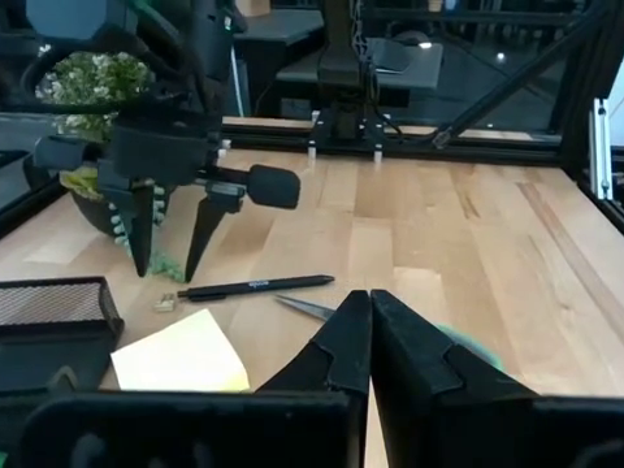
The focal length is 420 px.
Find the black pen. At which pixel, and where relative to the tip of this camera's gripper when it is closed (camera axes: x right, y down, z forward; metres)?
(254, 285), offset (-0.068, 0.028, 0.286)

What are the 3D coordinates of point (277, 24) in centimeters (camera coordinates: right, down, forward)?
(-8.8, -54.2, 109.3)

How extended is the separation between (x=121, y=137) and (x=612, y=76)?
65.3 cm

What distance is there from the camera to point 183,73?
0.291 m

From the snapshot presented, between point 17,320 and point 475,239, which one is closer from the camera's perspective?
point 17,320

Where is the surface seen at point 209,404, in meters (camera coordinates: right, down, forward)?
(-0.008, 0.014, 0.035)

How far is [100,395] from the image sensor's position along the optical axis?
0.035m

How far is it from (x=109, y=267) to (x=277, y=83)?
0.671 meters

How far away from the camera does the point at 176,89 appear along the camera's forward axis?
0.967 ft

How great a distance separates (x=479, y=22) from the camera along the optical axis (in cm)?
320.8

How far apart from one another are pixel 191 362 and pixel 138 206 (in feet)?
0.396

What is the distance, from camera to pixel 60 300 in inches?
14.13

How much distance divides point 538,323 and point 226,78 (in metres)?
0.330

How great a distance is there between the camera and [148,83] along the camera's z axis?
0.297 m

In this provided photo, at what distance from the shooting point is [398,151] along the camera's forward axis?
2.231ft

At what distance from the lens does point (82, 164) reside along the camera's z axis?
29.9cm

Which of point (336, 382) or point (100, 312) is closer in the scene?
point (336, 382)

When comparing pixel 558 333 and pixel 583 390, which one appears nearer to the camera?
pixel 583 390
